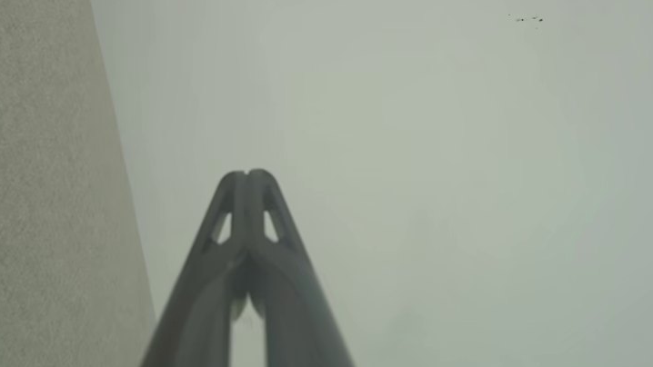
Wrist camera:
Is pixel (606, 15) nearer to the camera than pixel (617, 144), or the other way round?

Pixel (606, 15)

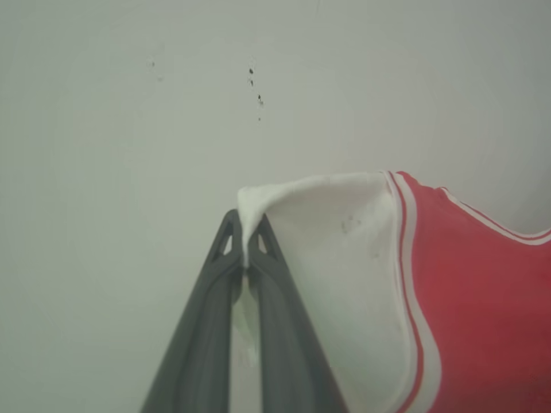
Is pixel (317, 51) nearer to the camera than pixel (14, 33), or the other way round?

Pixel (14, 33)

